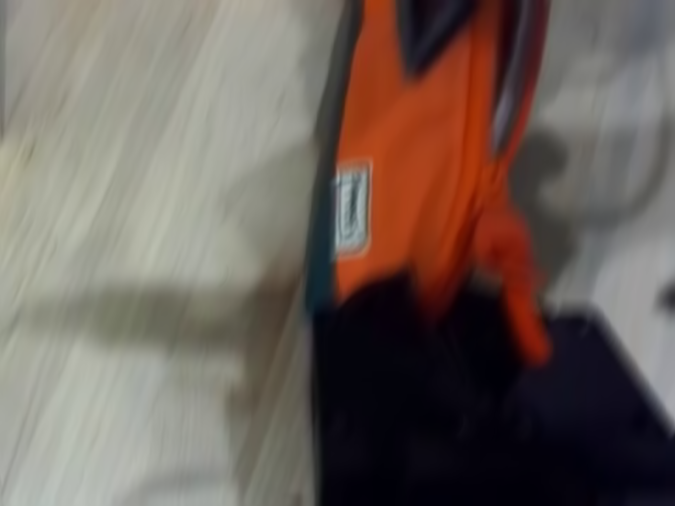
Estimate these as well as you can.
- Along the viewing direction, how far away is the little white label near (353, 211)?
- Roughly 8.0 inches.
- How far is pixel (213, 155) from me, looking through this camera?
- 10.3 inches, roughly.
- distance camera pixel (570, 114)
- Depth: 12.2 inches.
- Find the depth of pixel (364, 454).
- The camera is 4.8 inches from pixel (364, 454).
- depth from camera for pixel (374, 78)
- The depth is 8.1 inches.
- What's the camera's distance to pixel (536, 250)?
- 11.4 inches.
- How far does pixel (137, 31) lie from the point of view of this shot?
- About 10.5 inches.
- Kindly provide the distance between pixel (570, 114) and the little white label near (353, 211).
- 7.1 inches or so.
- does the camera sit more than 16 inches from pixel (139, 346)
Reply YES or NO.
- NO
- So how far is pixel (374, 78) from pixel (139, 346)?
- 6.4 inches
